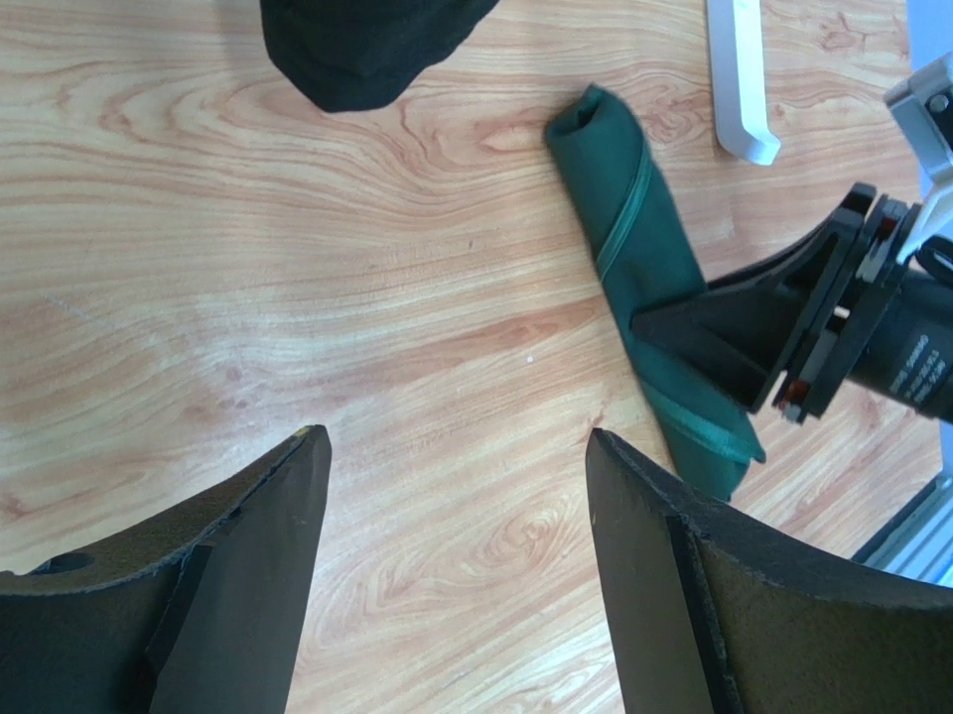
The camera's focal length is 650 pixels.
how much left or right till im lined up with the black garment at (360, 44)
24 millimeters left
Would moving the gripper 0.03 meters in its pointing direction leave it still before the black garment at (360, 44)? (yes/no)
Yes
